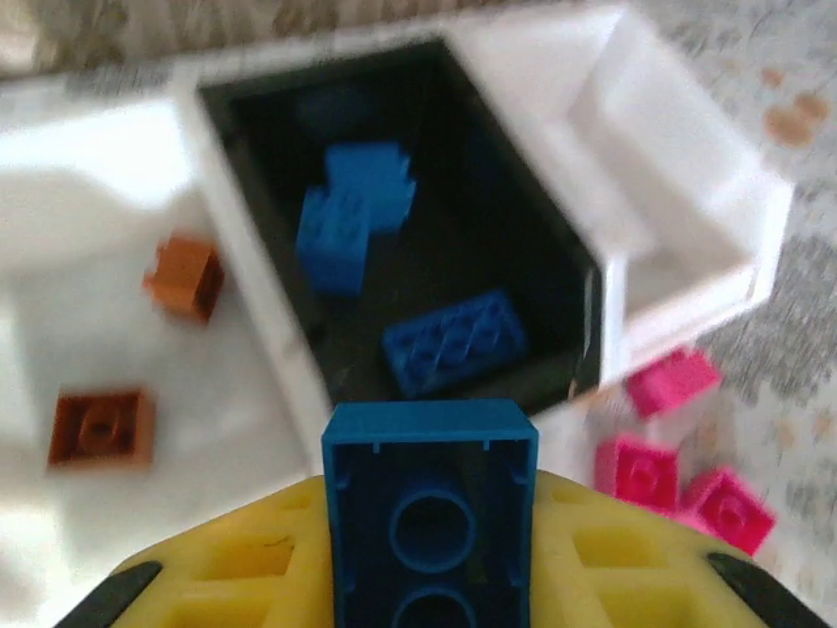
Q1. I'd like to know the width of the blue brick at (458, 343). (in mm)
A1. 35

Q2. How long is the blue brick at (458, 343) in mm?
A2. 67

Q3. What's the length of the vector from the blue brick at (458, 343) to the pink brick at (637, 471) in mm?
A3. 101

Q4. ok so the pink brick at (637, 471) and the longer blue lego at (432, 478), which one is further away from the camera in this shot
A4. pink brick

